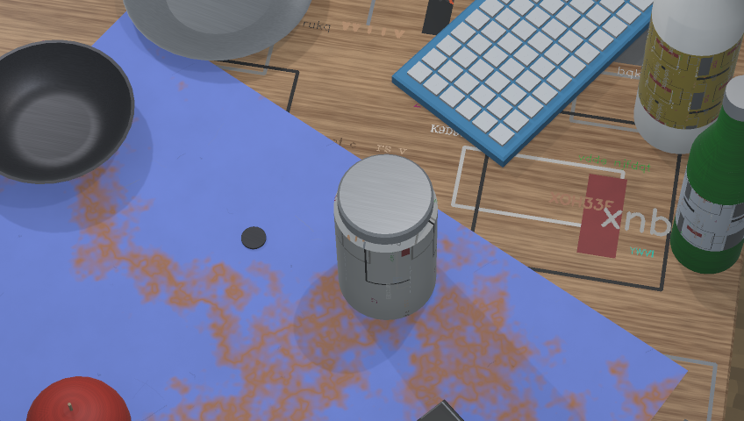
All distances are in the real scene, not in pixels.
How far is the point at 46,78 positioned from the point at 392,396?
430 mm

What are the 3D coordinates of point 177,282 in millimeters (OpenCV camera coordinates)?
(-162, 60, 1657)

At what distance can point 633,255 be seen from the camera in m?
1.66

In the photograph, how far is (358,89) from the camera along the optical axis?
5.740 ft

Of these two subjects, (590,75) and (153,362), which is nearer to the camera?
(153,362)

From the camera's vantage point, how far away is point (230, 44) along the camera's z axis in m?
1.76

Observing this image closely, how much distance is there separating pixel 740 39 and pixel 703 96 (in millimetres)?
67

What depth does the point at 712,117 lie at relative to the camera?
5.490ft

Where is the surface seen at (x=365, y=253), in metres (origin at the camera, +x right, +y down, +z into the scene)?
(-0.005, 0.034, 1.537)

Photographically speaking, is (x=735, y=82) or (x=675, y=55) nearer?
(x=735, y=82)

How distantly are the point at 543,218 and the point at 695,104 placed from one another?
0.522 ft

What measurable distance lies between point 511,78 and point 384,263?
26.9cm

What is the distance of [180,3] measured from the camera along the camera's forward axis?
179.3 cm

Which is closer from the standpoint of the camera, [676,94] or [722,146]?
[722,146]

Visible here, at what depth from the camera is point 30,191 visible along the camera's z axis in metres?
1.70

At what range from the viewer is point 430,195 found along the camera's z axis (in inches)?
60.26

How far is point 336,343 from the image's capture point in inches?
64.03
